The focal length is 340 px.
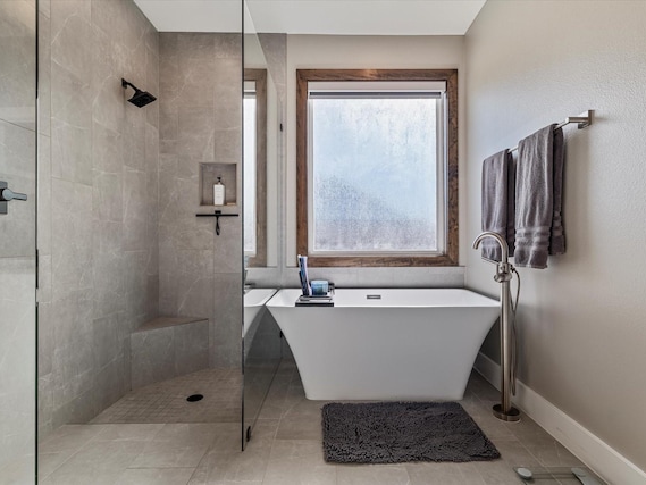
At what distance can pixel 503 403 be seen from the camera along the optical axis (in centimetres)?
184

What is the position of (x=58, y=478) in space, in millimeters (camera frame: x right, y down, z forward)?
(-1118, 1001, 1478)

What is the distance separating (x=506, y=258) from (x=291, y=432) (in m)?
1.46

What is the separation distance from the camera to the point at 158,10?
8.40ft

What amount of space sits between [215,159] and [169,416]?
1.83 metres

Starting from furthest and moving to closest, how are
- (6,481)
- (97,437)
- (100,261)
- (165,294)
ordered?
(165,294), (100,261), (97,437), (6,481)

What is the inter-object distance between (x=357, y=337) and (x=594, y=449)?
1160mm

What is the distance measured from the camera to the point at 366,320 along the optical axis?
1.96 meters

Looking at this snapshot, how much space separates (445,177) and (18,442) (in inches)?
117

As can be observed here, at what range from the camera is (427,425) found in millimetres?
1765

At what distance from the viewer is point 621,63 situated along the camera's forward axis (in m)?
1.28

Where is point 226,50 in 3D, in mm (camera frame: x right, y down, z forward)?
(-776, -1551, 2771)

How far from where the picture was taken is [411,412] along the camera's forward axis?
1886mm

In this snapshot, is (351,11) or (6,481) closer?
(6,481)

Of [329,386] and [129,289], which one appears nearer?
[329,386]

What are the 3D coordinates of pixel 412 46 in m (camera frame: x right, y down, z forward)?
(0.74, -1.61, 2.75)

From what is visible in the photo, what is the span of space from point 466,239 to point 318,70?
1.84m

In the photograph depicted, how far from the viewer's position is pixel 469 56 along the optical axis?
2662mm

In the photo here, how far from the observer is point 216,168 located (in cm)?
277

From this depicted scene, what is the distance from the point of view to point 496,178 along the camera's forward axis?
2.06 m

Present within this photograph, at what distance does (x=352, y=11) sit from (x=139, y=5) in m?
1.55

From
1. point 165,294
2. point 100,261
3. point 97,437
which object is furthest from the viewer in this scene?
point 165,294

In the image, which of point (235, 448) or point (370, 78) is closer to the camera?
point (235, 448)
